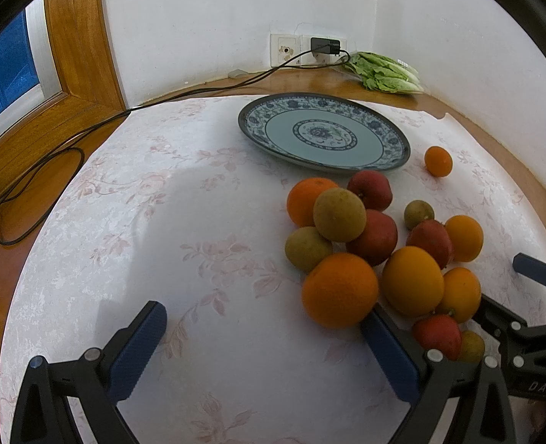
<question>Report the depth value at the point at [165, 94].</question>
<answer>37.1cm.</answer>
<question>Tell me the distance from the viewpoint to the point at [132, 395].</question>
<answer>7.6cm.</answer>
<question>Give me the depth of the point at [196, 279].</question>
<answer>12.2cm.</answer>
